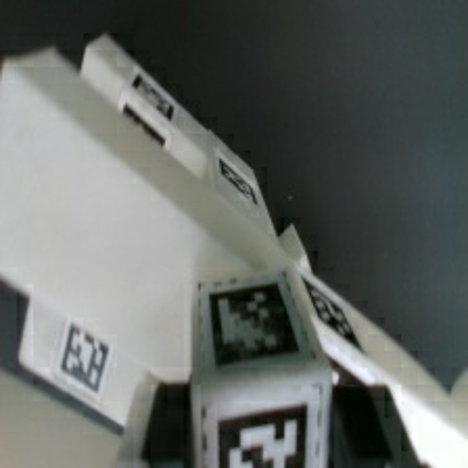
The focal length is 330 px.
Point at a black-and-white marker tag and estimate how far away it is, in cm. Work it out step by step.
Location: (274, 439)
Edges: (220, 436), (303, 436)
Size in pixels = 303 - 220 = 83 px
Actual size ≈ 1.8 cm
Depth = focal length × actual size / size in pixels = 330 × 1.8 / 83 = 7.2 cm
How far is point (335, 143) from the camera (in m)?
0.201
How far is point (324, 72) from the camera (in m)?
0.193
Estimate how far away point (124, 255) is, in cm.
9.8
